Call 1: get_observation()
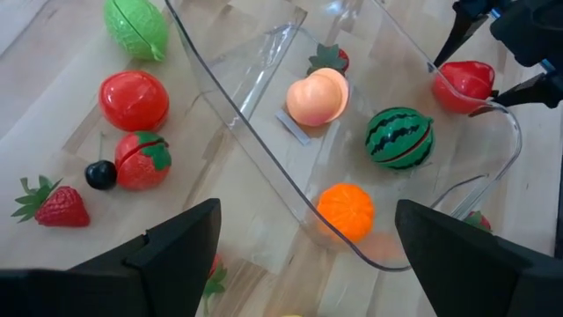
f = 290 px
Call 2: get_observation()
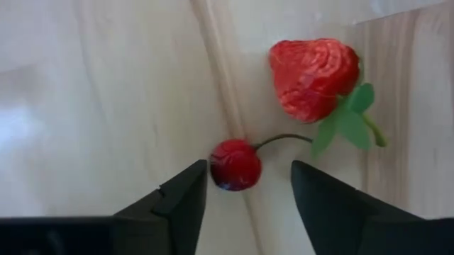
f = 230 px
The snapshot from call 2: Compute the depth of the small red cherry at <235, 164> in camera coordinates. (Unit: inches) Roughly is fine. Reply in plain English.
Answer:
Estimated at 4 inches.
